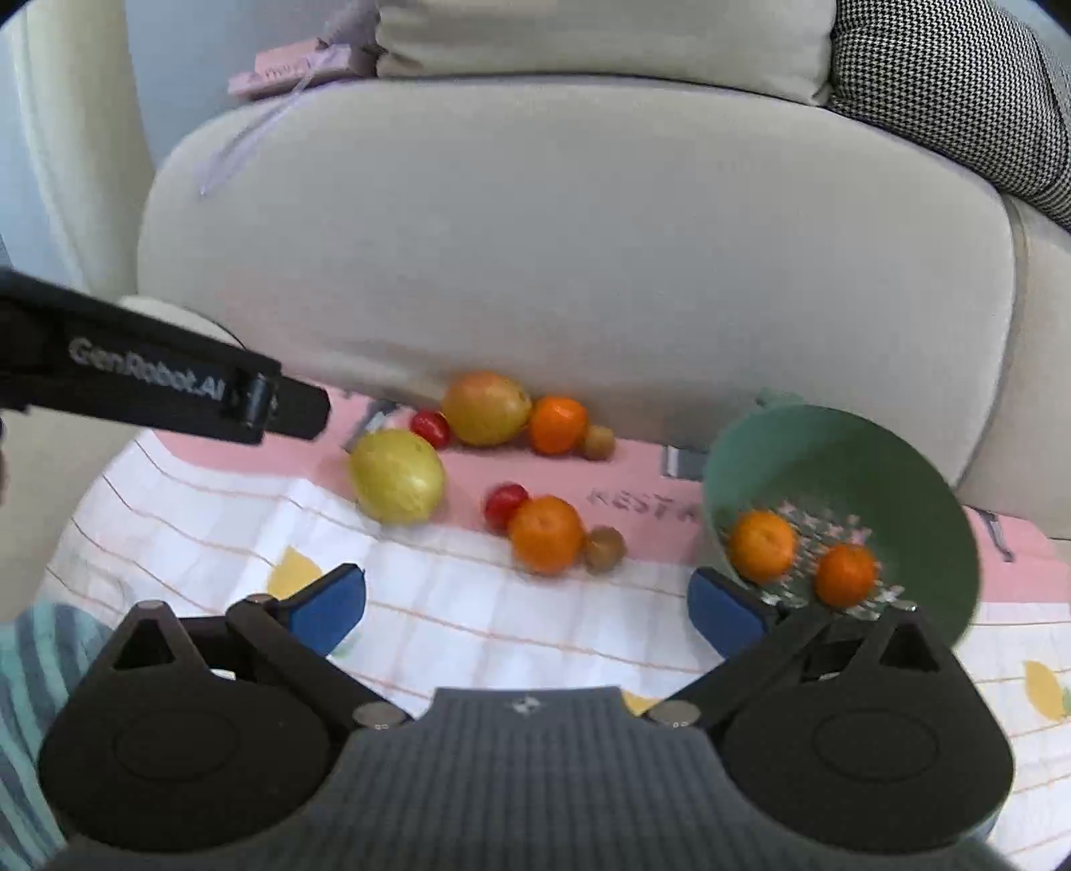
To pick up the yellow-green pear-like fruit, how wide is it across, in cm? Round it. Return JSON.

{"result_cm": 6}

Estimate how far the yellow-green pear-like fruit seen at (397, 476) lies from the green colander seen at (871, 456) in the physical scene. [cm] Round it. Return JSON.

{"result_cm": 30}

